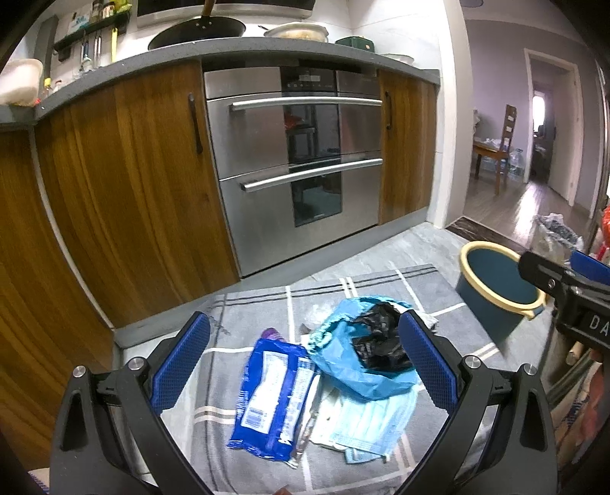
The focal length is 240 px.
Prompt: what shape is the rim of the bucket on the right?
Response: The bucket's rim is round.

Prompt: Tell me which of the blue snack wrapper at 275,396 and the spot at 485,189 sits nearer to the lens. Answer in a sentence.
Response: The blue snack wrapper at 275,396 is the nearer one.

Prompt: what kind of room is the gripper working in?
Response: a home kitchen

Prompt: So how far away from us is the blue plastic bag at 343,366 in this picture? Round it. Answer in a sentence.
Response: The camera is 10 inches from the blue plastic bag at 343,366.

Prompt: Tell which is farther away: the spot at 420,236 or the spot at 366,430. Answer in a sentence.
Response: The farther one is the spot at 420,236.

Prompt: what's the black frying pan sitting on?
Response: The frying pan is on the grey countertop above the oven.

